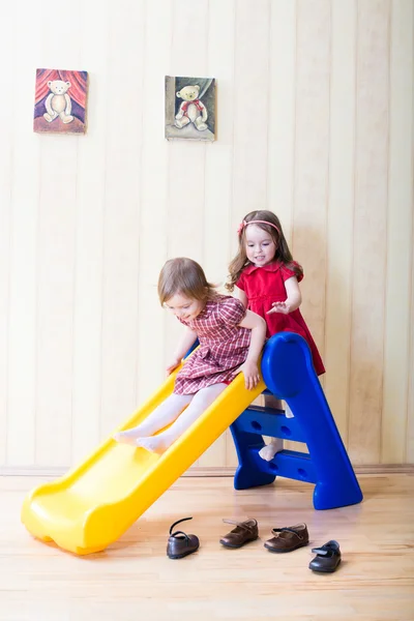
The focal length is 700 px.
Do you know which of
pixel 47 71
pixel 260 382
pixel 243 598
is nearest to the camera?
pixel 243 598

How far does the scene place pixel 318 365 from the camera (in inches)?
100

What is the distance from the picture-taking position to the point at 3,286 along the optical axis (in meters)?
2.75

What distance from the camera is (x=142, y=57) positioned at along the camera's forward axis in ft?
9.17

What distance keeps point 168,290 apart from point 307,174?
3.29 ft

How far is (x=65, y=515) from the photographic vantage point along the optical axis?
6.44 feet

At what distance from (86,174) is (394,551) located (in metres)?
1.77

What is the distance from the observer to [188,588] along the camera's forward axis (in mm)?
1683

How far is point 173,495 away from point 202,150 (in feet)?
4.42

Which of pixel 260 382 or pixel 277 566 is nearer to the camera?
pixel 277 566

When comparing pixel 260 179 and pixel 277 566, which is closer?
pixel 277 566

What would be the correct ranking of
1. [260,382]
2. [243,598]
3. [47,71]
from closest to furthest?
[243,598], [260,382], [47,71]

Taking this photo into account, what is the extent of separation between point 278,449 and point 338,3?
5.95ft

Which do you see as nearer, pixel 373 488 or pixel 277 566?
pixel 277 566

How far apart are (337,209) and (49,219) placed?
1.17 metres

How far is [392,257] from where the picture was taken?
2.93 meters

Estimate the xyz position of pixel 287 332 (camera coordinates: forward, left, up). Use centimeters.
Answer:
(232, -27, -7)

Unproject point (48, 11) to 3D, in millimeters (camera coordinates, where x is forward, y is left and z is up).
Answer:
(2764, 626, 1177)

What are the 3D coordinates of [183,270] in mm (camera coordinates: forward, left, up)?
(2193, 73, 125)

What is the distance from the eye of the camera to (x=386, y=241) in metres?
2.93

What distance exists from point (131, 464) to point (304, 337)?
79 cm

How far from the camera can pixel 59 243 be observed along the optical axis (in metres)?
2.77

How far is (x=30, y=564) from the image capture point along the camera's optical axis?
5.99 ft
